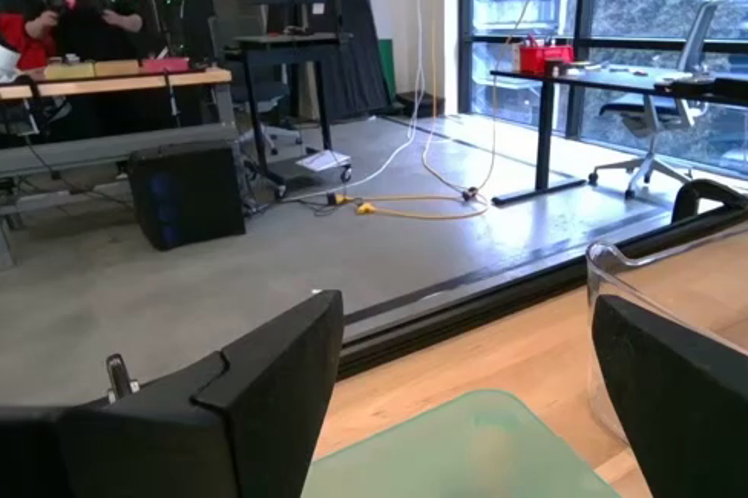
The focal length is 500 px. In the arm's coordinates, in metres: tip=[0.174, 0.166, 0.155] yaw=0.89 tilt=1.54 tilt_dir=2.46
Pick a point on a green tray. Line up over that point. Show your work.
Green tray: pixel (474, 449)
Where the gripper would land: below the picture
Error right in the picture ≈ 0.016 m
Error up in the picture ≈ 0.074 m
Picture right, in the arm's axes = (cos(yaw), sin(yaw)) = (cos(0.89), sin(0.89)) = (0.629, 0.777)
Picture up, in the arm's axes = (-sin(yaw), cos(yaw)) = (-0.777, 0.629)
Move = error right * picture right + error up * picture up = 0.016 * (0.629, 0.777) + 0.074 * (-0.777, 0.629) = (-0.047, 0.059) m
New position = tip + move = (0.174, 0.166) + (-0.047, 0.059) = (0.127, 0.225) m
Length of the move = sqrt((-0.047)^2 + 0.059^2) = 0.075 m
Lined up to begin with (within 0.02 m)? 0.075 >= 0.02, so no
